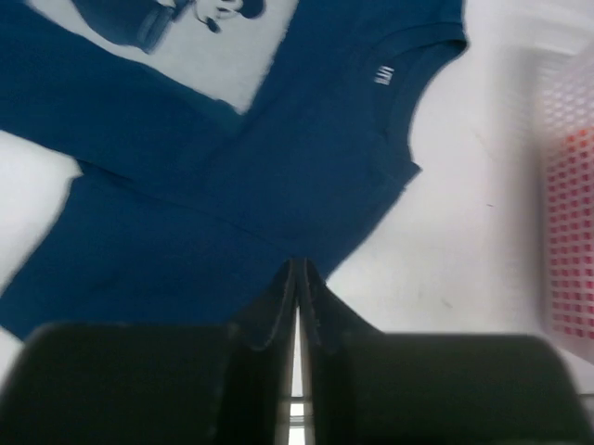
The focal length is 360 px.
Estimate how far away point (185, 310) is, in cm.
27.2
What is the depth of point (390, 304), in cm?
31.8
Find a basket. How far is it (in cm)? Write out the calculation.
Pixel: (567, 138)
Edge pixels: (567, 65), (567, 349)
Size in the image = 349 - 65 = 284 px
True size ~ 26.7 cm
Distance = focal length * true size / size in the image = 360 * 26.7 / 284 = 33.8 cm
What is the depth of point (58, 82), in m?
0.27
